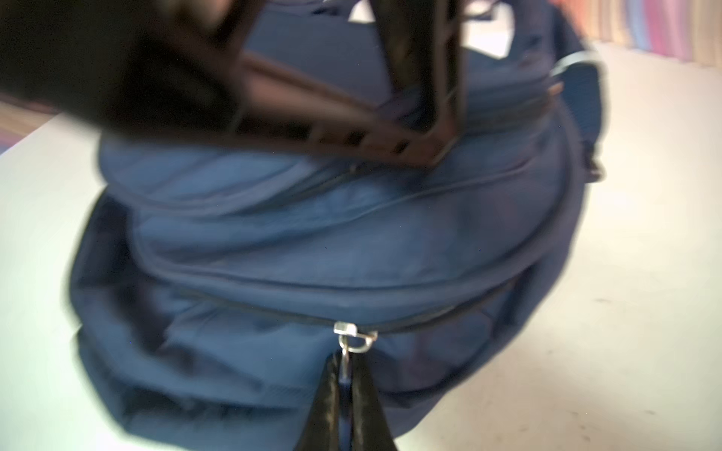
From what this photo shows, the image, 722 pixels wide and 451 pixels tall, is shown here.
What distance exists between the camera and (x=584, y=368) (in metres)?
0.170

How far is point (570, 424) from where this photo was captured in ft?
0.518

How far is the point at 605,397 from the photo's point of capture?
0.533ft

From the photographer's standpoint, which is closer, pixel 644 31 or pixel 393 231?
pixel 393 231

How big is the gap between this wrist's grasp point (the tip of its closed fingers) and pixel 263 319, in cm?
3.9

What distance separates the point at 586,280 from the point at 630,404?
74 millimetres

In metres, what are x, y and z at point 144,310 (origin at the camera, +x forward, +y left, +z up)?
(0.110, 0.091, -0.035)

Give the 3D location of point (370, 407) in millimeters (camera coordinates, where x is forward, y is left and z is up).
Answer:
(68, -5, -46)

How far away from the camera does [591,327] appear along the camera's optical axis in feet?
0.591

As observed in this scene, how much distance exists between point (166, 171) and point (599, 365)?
0.277 metres

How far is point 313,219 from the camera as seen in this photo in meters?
0.093

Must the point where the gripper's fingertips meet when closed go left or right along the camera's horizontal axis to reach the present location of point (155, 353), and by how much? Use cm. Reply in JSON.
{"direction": "left", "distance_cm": 8.0}

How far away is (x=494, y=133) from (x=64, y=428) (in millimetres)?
313

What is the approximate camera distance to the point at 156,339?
104mm

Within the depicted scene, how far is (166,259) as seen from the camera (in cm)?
9.9

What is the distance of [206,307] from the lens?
0.330ft

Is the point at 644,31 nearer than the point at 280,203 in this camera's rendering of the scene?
No

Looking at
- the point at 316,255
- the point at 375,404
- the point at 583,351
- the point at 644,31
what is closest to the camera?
the point at 375,404

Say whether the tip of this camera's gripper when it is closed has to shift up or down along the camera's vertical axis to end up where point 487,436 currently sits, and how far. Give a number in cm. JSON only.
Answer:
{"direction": "down", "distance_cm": 7.3}

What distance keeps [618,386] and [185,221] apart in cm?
26.8

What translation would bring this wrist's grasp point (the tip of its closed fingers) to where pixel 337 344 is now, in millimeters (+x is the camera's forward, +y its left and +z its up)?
(-5, 6, 11)

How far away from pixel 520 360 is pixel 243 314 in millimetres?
185

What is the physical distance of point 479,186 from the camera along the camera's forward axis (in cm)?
9.5

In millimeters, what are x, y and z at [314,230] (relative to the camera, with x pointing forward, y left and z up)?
(92, 14, -2)

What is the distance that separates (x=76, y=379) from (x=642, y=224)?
0.459 metres

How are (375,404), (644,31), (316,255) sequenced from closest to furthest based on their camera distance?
(375,404)
(316,255)
(644,31)

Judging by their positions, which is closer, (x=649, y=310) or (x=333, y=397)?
(x=333, y=397)
